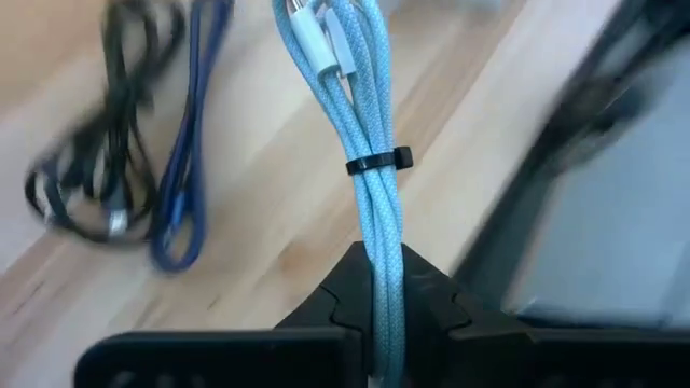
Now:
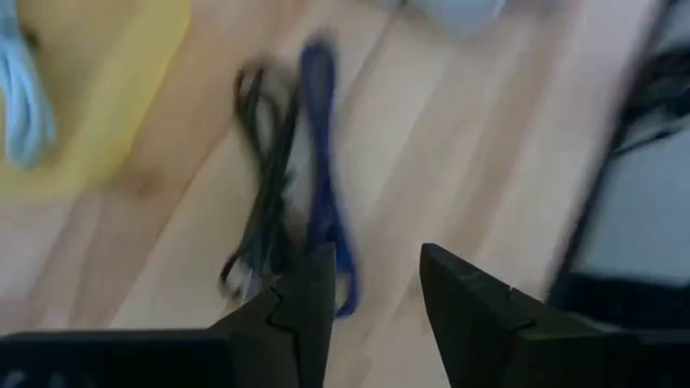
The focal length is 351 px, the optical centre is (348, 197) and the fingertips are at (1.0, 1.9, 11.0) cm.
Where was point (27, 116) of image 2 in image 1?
out of view
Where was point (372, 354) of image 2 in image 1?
[219, 323]
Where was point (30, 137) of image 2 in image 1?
out of view
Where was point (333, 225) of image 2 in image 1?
[190, 176]
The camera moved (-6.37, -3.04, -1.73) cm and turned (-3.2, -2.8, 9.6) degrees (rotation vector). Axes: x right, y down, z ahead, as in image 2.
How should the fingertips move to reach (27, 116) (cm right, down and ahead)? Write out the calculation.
Match in image 1: out of view, so can't triangulate
Depth ≈ 15.3 cm
Right of the camera ≈ -14.2 cm
Down from the camera ≈ -3.6 cm
From the fingertips = (right, down, depth) − fingertips = (-14.2, -3.6, 15.3) − (1.0, 1.9, 11.0) = (-15.2, -5.5, 4.3) cm
If I closed now, would that point be between the fingertips? no
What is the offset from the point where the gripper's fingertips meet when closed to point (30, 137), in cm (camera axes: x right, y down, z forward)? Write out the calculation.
Match in image 1: out of view, so can't triangulate
Depth ≈ 15.4 cm
Right of the camera ≈ -14.2 cm
Down from the camera ≈ -2.7 cm
From the fingertips = (right, down, depth) − fingertips = (-14.2, -2.7, 15.4) − (1.0, 1.9, 11.0) = (-15.2, -4.6, 4.4) cm
If I closed now, would that point be between the fingertips? no
